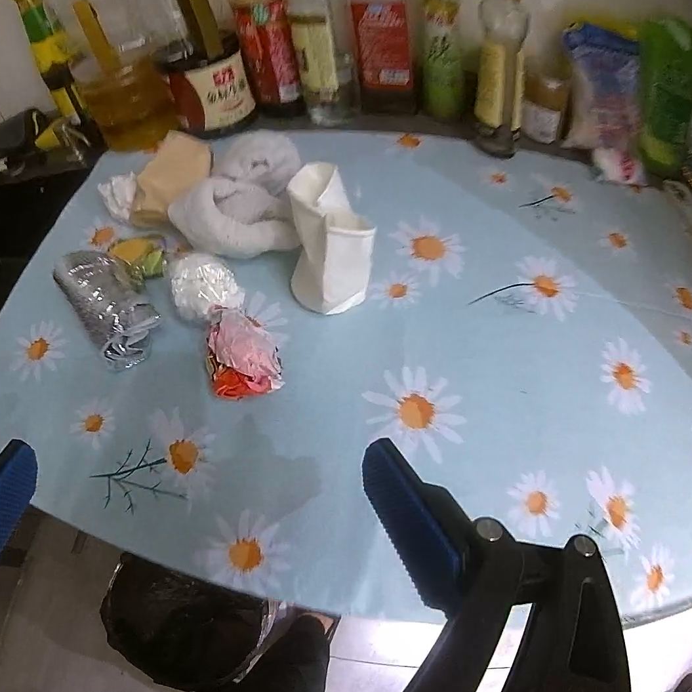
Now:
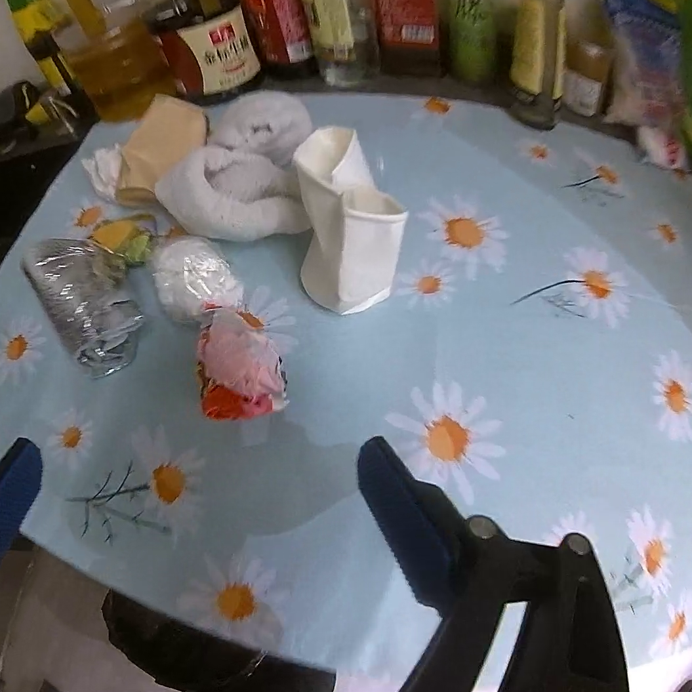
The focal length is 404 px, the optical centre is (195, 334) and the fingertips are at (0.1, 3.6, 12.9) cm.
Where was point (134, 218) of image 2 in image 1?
[146, 237]
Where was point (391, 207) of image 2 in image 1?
[363, 225]
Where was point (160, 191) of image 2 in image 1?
[173, 213]
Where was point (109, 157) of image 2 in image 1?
[125, 183]
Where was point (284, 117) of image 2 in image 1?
[279, 154]
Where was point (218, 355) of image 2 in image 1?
[227, 343]
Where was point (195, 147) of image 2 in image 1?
[202, 177]
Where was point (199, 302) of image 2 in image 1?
[209, 304]
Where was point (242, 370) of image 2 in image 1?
[246, 355]
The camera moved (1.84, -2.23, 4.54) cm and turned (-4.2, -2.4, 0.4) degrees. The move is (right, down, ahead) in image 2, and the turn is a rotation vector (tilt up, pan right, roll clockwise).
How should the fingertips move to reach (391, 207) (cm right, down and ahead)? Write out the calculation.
Match in image 1: (363, 225)
Lens distortion: too large to triangulate
Depth ≈ 15.5 cm
Right of the camera ≈ 8.5 cm
Down from the camera ≈ -5.5 cm
From the fingertips = (right, down, depth) − fingertips = (8.5, -5.5, 15.5) − (0.1, 3.6, 12.9) = (8.4, -9.1, 2.6) cm
Between the fingers? no
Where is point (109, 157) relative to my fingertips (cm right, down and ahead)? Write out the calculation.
Match in image 1: (125, 183)
Lens distortion: too large to triangulate
Depth ≈ 30.7 cm
Right of the camera ≈ -7.1 cm
Down from the camera ≈ -14.6 cm
From the fingertips = (right, down, depth) − fingertips = (-7.1, -14.6, 30.7) − (0.1, 3.6, 12.9) = (-7.2, -18.2, 17.8) cm
Between the fingers? no
